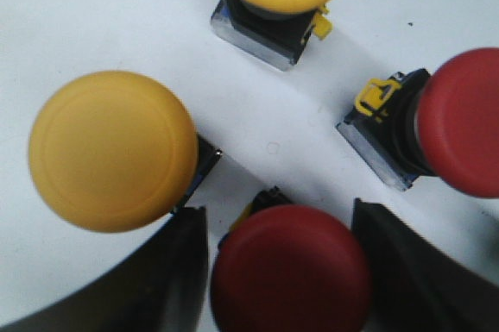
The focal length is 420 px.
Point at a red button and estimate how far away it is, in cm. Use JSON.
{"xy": [291, 279], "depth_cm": 9.8}
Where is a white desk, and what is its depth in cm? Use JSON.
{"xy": [104, 16], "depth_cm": 17.6}
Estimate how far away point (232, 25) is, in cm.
15.5
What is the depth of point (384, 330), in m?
0.10
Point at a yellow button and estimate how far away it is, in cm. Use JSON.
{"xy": [111, 150], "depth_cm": 9.9}
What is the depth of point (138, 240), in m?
0.17
